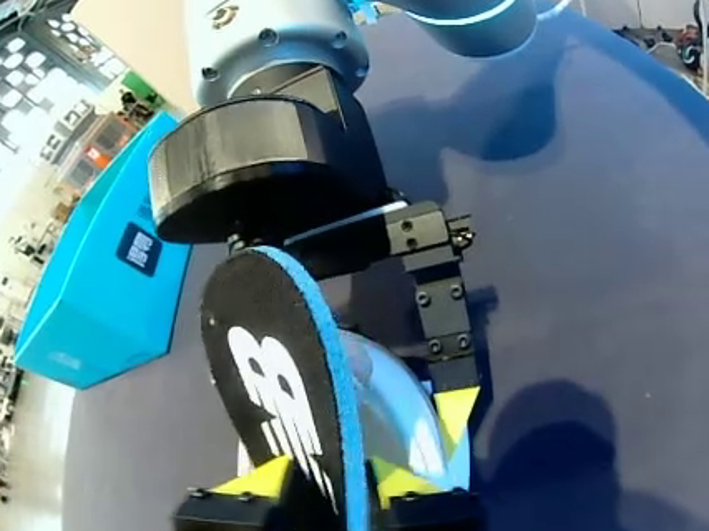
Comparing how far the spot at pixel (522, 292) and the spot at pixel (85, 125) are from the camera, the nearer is the spot at pixel (522, 292).
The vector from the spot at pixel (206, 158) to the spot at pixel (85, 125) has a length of four hundred six centimetres.
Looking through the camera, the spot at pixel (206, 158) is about nine centimetres away.
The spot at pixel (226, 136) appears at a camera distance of nine centimetres.
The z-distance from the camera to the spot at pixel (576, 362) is sixteen centimetres.
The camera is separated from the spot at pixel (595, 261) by eighteen centimetres.
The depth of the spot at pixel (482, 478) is fifteen centimetres.
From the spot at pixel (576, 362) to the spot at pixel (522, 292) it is five centimetres.
